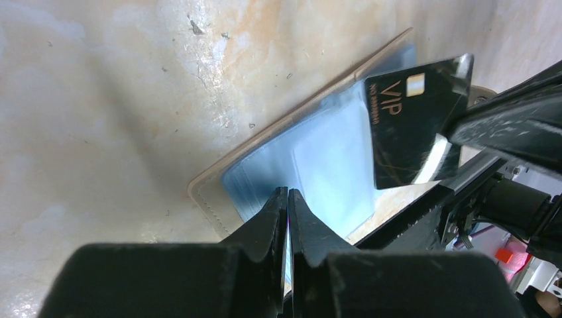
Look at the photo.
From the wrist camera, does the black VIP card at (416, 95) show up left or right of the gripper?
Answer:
Pretty sure it's right.
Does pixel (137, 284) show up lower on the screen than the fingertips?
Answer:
Yes.
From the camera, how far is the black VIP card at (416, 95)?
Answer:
Roughly 6.1 in.
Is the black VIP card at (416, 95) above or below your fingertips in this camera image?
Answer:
The black VIP card at (416, 95) appears above the fingertips in the camera image.
